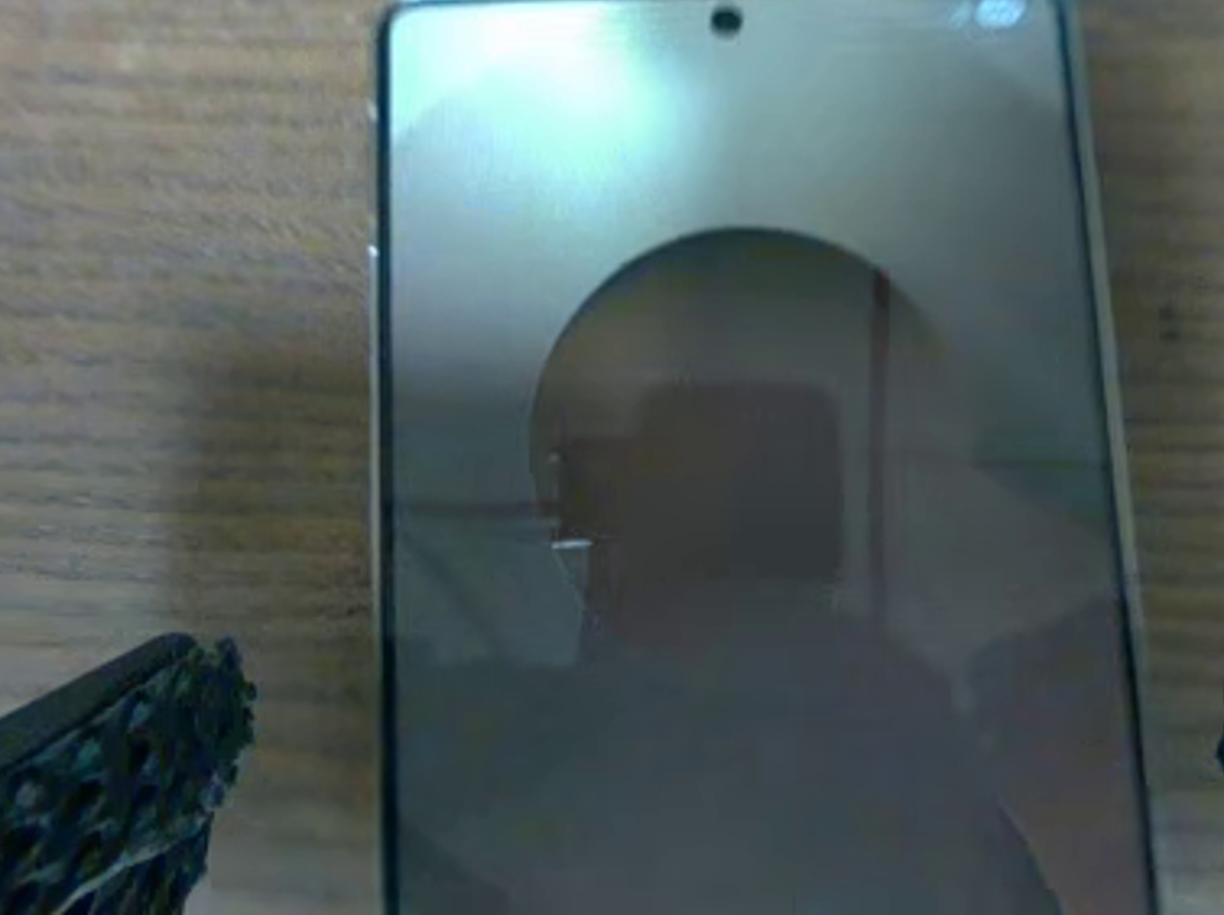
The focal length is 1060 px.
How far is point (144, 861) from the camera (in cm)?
8.6
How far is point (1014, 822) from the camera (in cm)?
10.5
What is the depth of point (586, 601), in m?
0.105
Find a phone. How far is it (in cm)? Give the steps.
Pixel: (754, 575)
Endpoints: (379, 457), (1119, 437)
Apparent size = sqrt((1119 - 379)**2 + (457 - 437)**2) = 740 px
Actual size ~ 7.7 cm
Distance = focal length * actual size / apparent size = 1060 * 7.7 / 740 = 11.0 cm
